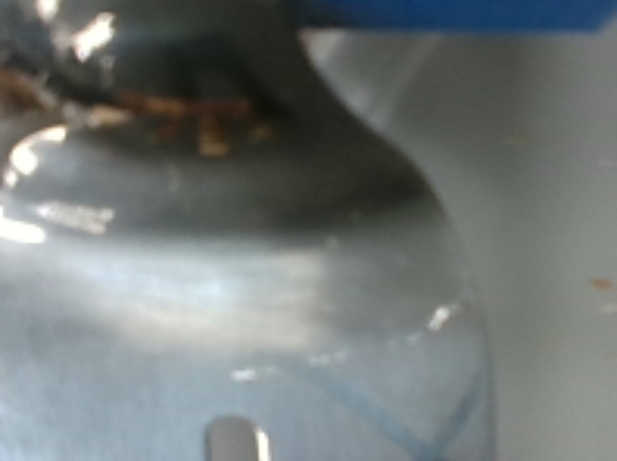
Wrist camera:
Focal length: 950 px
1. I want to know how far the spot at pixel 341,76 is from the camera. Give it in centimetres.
11.3cm.
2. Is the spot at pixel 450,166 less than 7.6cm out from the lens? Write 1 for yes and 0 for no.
0
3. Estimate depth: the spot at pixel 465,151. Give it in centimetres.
11.8cm.
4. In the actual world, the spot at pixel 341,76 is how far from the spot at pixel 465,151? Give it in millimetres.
19mm.
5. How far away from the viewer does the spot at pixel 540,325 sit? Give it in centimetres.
13.2cm.
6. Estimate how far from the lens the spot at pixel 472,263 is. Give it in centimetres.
12.7cm.
